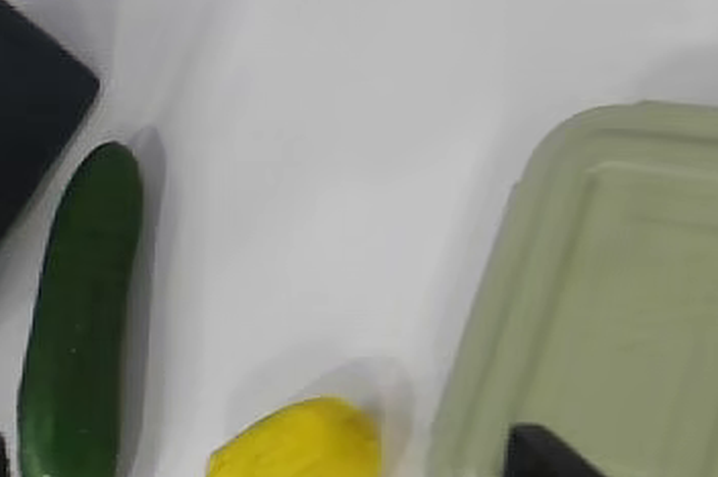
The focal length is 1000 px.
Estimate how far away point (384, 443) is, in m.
0.371
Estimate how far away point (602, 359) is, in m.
0.274
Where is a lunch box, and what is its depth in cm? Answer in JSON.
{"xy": [672, 325], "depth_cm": 26.6}
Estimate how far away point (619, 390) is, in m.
0.269
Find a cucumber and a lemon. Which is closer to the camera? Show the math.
Cucumber: at (82, 335), depth ≈ 43.2 cm
Lemon: at (292, 471), depth ≈ 34.4 cm
Comparison: 34.4 < 43.2
Closer: lemon
